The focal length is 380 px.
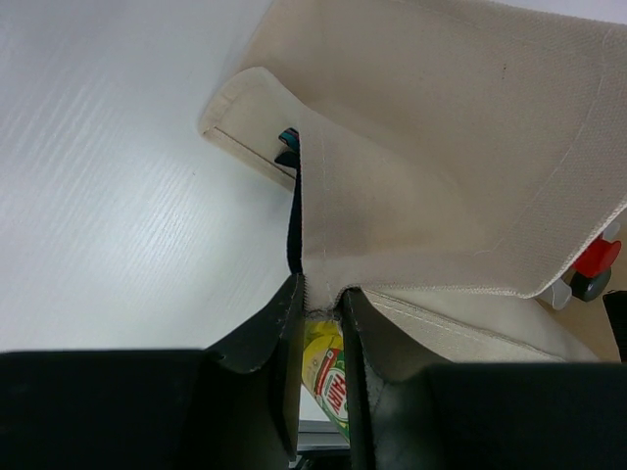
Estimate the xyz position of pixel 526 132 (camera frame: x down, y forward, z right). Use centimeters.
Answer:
(-3.5, 12.9, 7.1)

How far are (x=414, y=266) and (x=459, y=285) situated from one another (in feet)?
0.053

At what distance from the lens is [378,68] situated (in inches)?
7.84

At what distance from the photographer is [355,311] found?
0.109 m

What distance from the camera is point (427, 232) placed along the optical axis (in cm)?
14.2

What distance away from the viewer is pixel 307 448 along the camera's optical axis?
20.57 inches

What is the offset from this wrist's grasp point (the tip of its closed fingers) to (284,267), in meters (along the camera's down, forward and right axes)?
(0.011, 0.213, -0.033)

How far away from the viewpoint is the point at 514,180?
0.130 m

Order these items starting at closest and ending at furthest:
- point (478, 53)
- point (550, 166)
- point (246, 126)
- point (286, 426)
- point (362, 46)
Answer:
point (286, 426)
point (550, 166)
point (478, 53)
point (362, 46)
point (246, 126)

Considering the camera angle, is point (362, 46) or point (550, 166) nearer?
point (550, 166)

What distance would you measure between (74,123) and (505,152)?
0.235m

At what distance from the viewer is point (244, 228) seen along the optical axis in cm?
32.1

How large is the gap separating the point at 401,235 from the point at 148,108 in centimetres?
19.1

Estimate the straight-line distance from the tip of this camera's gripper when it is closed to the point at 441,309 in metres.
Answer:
0.065

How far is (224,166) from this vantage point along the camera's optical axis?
28.9 cm

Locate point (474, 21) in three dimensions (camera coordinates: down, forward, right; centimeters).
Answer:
(-8.6, 15.2, 6.3)

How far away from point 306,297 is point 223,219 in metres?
0.191

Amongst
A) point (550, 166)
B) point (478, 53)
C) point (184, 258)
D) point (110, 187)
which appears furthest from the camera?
point (184, 258)

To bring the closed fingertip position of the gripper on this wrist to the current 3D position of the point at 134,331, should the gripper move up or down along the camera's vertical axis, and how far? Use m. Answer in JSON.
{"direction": "down", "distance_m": 0.059}

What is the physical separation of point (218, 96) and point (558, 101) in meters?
0.208

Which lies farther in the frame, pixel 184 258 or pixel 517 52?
pixel 184 258

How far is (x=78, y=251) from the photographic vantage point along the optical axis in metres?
0.260

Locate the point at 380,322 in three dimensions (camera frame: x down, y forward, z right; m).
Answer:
(0.023, 0.101, 0.016)

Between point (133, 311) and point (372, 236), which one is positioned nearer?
point (372, 236)

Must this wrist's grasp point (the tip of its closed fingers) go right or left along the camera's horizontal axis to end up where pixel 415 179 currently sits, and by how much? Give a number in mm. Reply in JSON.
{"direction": "right", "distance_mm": 38}

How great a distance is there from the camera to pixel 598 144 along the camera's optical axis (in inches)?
4.52
